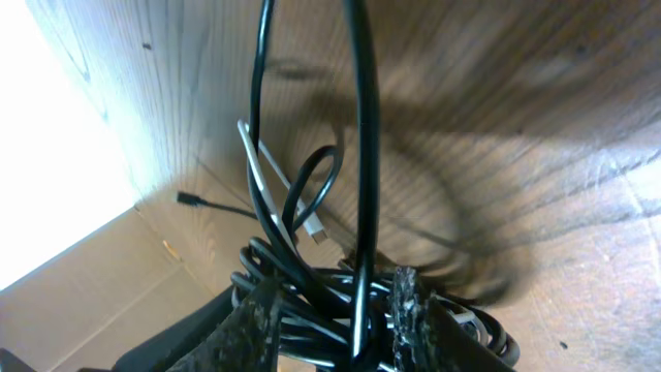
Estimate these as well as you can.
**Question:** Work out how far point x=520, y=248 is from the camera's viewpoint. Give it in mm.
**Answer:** 122 mm.

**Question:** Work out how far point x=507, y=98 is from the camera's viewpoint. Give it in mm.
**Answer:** 94 mm.

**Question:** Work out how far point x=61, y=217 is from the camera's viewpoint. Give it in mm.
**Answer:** 754 mm.

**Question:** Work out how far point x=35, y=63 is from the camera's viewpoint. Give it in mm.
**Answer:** 489 mm.

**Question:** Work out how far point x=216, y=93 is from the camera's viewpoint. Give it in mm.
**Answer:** 213 mm.

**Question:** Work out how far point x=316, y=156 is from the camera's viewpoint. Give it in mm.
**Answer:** 169 mm.

